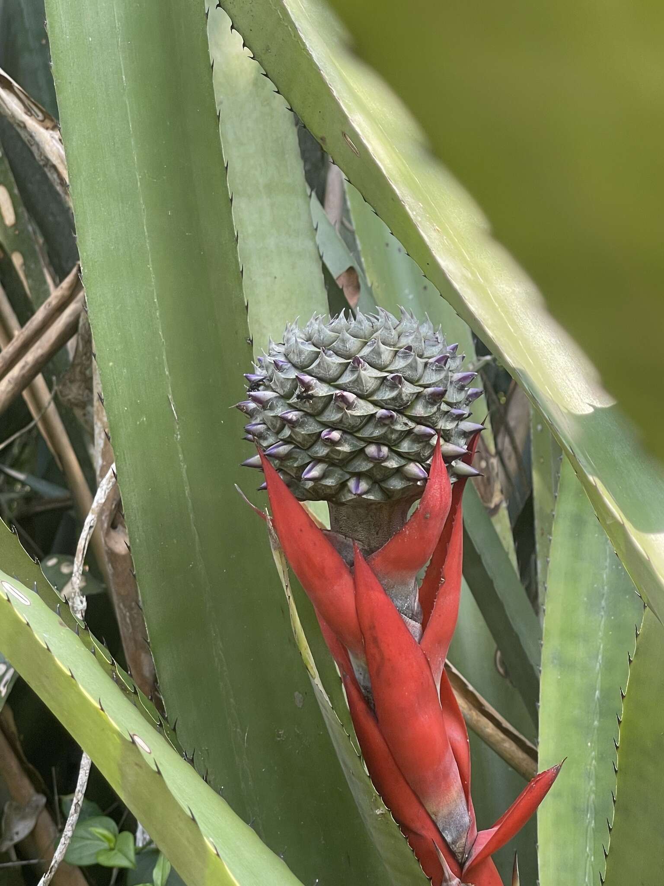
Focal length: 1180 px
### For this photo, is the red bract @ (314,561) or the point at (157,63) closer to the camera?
The nearer one is the red bract @ (314,561).

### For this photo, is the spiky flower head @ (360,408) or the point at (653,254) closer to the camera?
The nearer one is the point at (653,254).

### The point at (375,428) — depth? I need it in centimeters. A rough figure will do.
I'd estimate 43 cm.

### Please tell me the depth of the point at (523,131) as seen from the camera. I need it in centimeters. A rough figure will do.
Roughly 30 cm from the viewpoint.

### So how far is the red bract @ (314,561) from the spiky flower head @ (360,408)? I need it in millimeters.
About 59 mm, straight-line.

